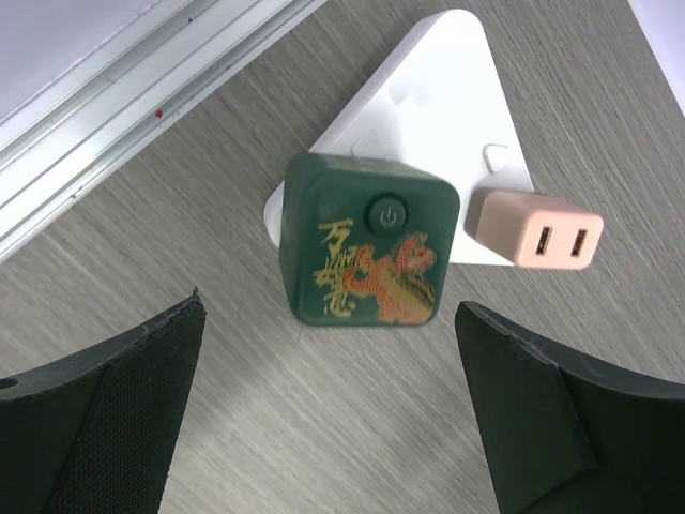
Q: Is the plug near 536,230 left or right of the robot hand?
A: I'd say right.
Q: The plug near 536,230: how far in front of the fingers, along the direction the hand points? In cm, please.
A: Approximately 3.7 centimeters.
